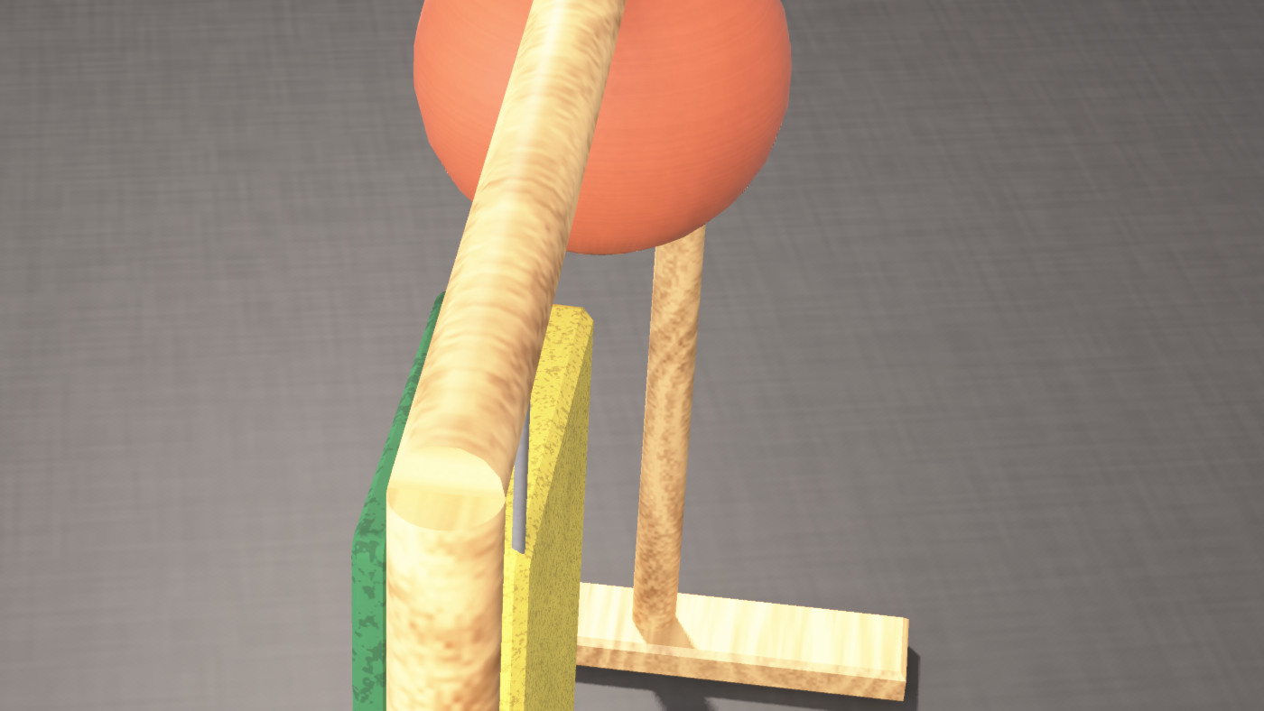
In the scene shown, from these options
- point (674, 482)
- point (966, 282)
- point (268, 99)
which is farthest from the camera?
point (268, 99)

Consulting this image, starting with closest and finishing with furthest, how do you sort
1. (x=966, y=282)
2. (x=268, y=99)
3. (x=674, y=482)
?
1. (x=674, y=482)
2. (x=966, y=282)
3. (x=268, y=99)

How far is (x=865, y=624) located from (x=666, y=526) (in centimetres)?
7.8

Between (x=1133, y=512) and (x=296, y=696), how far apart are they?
29.5 cm

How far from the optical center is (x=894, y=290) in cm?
107.1

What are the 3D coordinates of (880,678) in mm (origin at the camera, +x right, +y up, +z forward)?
(77, -100, 873)

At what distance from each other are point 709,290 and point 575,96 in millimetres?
672

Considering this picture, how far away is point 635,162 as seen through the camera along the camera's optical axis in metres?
0.473

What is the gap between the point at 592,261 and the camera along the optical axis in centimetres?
107.7

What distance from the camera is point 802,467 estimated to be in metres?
0.976

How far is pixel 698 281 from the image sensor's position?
81.2cm

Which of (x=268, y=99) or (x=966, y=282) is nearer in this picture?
(x=966, y=282)

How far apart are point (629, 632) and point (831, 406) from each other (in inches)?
6.27

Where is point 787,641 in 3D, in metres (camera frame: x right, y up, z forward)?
(0.049, -0.089, 0.882)

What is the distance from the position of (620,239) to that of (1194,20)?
824 mm

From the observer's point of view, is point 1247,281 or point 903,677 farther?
point 1247,281

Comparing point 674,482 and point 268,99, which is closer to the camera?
point 674,482

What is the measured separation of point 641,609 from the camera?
88.0 cm

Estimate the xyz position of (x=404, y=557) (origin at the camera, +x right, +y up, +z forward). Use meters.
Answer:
(-0.026, -0.023, 0.326)

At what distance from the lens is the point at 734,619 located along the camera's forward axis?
890 millimetres

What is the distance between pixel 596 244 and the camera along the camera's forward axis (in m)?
0.491

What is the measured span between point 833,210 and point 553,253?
75.7 cm

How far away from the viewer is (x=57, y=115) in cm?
114.6
